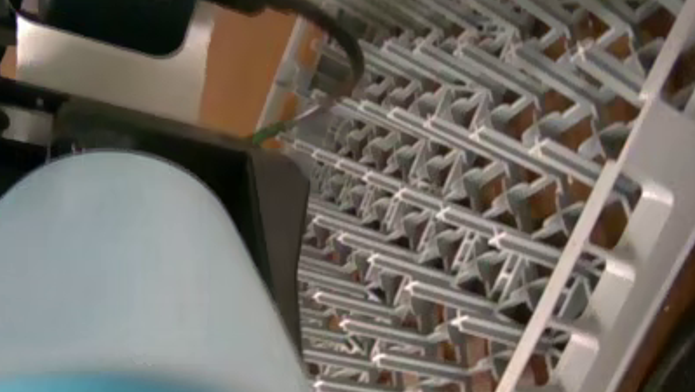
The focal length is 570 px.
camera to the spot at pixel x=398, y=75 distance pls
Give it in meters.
0.609
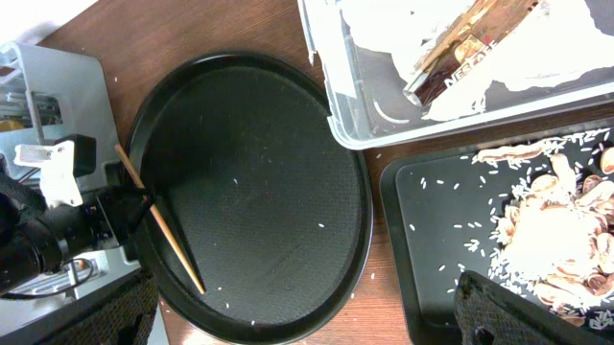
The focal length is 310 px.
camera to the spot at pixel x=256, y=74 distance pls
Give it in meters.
0.366
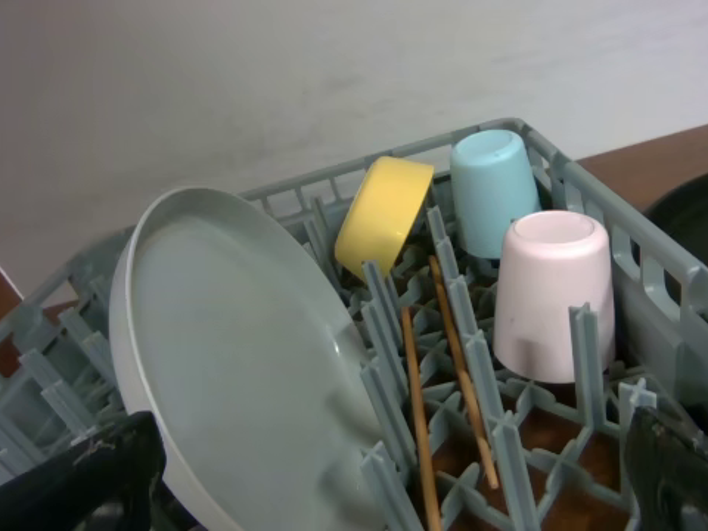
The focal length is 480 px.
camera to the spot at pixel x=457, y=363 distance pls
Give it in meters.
0.316
